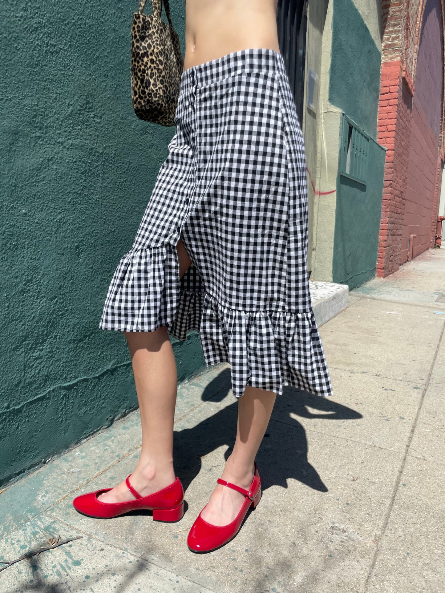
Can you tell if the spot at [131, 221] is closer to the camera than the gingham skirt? no
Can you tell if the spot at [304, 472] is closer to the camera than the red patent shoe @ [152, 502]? no
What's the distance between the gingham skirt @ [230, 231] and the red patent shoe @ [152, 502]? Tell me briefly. It comes to 0.62 meters.
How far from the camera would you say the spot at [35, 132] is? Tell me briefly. I'd estimate 1.48 meters.
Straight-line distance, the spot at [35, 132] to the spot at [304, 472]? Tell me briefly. Approximately 1.08 meters.
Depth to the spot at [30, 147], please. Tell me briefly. Maybe 1.47 meters.
